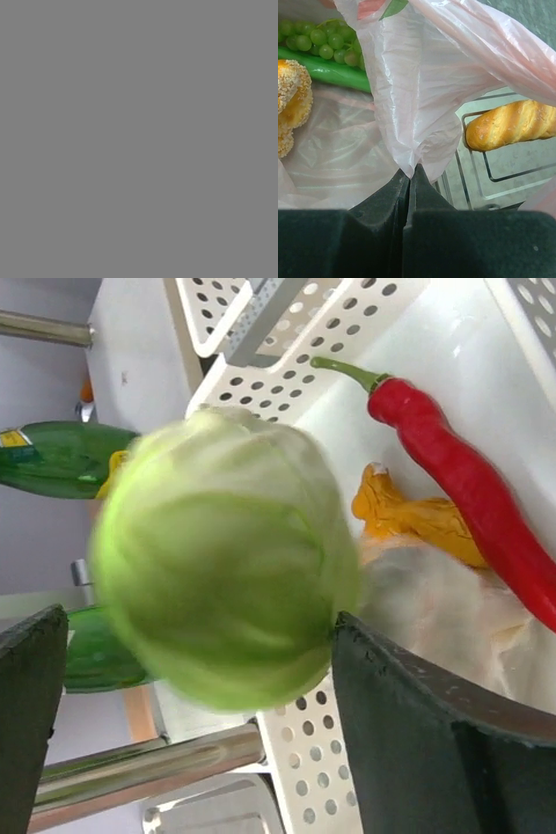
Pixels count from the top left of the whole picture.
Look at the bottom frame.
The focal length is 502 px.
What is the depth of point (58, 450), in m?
0.416
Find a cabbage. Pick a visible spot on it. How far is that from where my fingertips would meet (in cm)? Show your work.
Where the fingertips would meet: at (201, 618), depth ≈ 14.9 cm
Cabbage: at (225, 556), depth ≈ 13.1 cm
Forward = object depth - fingertip depth = 13.1 - 14.9 = -1.8 cm
Right of the fingertips ≈ 0.7 cm
Down from the fingertips ≈ -1.8 cm
Total distance = √(forward² + right² + down²) = √((-1.8)² + 0.7² + (-1.8)²) = 2.6 cm
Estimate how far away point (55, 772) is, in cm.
26.7
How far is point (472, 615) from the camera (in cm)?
20.7
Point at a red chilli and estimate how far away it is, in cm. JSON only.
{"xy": [497, 527], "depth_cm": 21.9}
